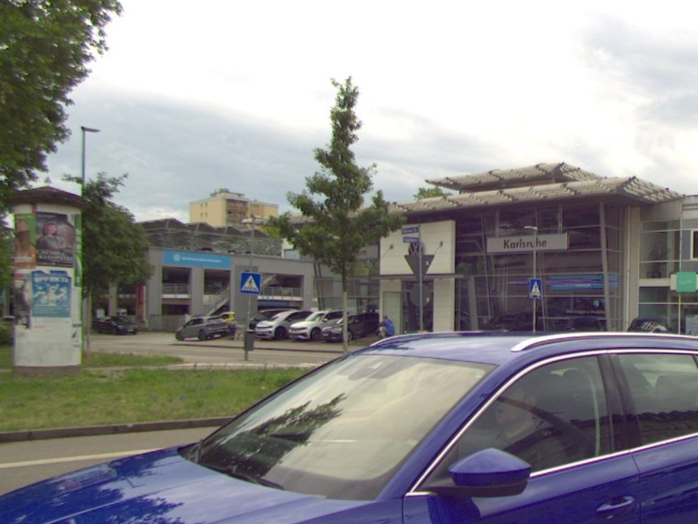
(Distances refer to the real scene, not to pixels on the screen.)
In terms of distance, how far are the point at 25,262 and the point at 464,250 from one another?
85.8 feet

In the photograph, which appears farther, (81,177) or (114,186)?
(81,177)

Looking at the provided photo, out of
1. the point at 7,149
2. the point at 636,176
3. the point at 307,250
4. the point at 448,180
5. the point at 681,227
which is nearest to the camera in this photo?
the point at 307,250

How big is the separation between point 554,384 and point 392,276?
36568 millimetres

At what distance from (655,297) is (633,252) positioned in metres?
2.67

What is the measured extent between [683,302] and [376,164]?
26264 millimetres

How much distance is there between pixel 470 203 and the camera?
37590mm

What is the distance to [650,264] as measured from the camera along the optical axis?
116ft

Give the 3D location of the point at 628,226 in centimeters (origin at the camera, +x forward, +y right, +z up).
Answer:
(3537, 1397, 177)

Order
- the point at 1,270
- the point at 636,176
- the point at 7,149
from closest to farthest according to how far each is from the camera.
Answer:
the point at 1,270
the point at 7,149
the point at 636,176

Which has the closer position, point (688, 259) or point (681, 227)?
point (681, 227)

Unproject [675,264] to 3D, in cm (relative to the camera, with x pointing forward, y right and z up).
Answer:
(3457, 1615, -3)

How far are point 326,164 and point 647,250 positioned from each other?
23617mm

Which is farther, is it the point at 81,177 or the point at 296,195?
the point at 81,177

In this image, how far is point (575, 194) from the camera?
3339 centimetres

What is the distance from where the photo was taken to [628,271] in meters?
35.2

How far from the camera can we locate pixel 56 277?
18214 millimetres

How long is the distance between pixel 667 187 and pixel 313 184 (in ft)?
69.8

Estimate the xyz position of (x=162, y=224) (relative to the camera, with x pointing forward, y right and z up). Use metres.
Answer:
(74.90, -17.34, 3.32)

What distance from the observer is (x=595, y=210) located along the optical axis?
125 ft

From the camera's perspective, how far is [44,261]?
18118 mm

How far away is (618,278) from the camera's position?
35605 mm

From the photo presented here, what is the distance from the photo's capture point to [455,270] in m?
38.9
